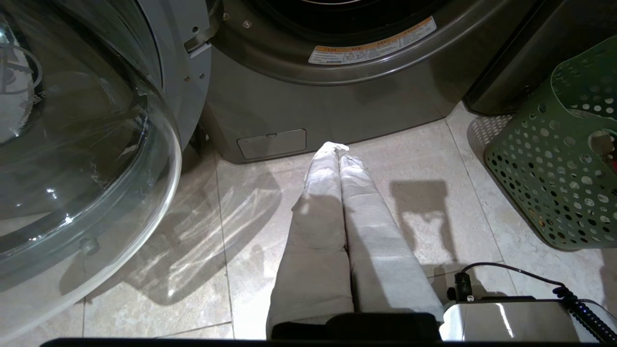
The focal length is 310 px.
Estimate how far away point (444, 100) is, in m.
0.769
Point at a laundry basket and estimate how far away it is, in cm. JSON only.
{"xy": [551, 154], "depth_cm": 61.8}
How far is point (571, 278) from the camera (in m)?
0.730
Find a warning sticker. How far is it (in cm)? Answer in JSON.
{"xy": [328, 56], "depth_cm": 55.8}
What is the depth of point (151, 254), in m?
0.748
